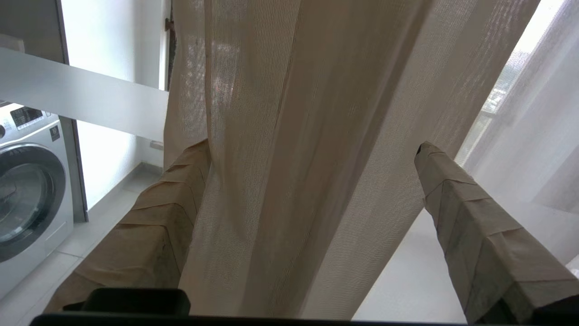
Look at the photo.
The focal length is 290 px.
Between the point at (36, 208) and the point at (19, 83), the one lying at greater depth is the point at (36, 208).
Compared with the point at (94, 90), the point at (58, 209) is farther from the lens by 104 cm.
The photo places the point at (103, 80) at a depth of 35 cm.
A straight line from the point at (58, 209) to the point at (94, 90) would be 140 cm long.
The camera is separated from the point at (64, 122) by 133 cm.
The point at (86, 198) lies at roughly 167 cm from the camera.
